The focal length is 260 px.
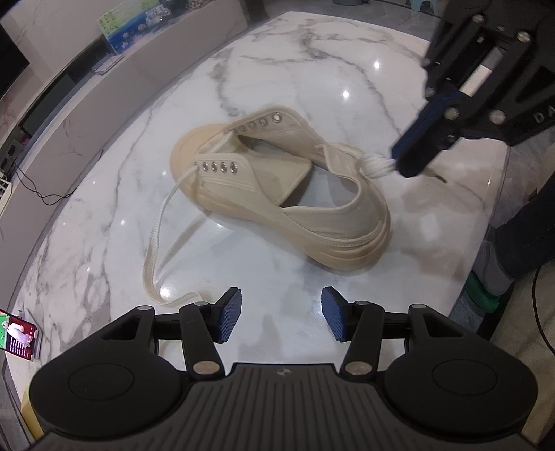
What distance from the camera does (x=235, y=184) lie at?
0.641ft

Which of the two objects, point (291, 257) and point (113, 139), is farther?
point (113, 139)

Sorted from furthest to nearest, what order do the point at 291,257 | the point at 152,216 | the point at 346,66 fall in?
the point at 346,66 → the point at 152,216 → the point at 291,257

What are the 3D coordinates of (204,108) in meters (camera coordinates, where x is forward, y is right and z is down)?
(0.373, -0.125, -0.198)

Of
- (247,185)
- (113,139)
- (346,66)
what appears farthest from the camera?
(113,139)

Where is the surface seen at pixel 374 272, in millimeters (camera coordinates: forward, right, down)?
(226, 85, 38)

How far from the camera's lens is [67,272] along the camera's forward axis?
0.307 meters

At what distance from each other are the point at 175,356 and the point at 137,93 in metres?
1.396

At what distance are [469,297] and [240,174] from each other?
25.22 inches

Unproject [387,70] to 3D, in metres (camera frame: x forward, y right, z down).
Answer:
(0.336, 0.172, -0.261)

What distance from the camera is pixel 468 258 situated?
209 mm

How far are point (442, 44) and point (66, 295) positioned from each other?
0.521 m

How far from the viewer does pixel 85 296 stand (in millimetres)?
282

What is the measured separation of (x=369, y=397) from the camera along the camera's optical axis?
0.046 metres

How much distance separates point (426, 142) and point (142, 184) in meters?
0.356

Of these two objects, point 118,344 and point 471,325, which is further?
point 471,325

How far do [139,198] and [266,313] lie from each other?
0.790 feet

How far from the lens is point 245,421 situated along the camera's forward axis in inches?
1.56

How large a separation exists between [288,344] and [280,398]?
0.182 metres

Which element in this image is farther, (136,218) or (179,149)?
(136,218)

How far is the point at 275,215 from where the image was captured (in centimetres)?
18.8

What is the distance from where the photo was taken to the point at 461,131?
0.097 metres

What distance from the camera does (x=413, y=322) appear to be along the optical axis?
84mm
